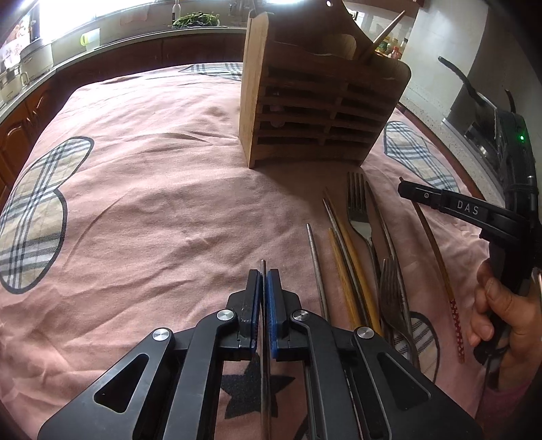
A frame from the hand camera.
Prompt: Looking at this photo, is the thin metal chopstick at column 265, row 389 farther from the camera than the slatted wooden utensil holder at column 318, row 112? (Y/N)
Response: N

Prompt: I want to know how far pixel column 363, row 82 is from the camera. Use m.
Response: approximately 0.135 m

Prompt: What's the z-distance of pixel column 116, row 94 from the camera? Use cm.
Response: approximately 24.9 cm

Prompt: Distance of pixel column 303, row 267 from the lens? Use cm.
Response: approximately 14.1 cm

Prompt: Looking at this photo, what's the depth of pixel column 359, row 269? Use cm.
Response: approximately 14.4 cm

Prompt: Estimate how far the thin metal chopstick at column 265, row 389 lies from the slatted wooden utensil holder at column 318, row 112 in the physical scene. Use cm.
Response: approximately 20.2 cm

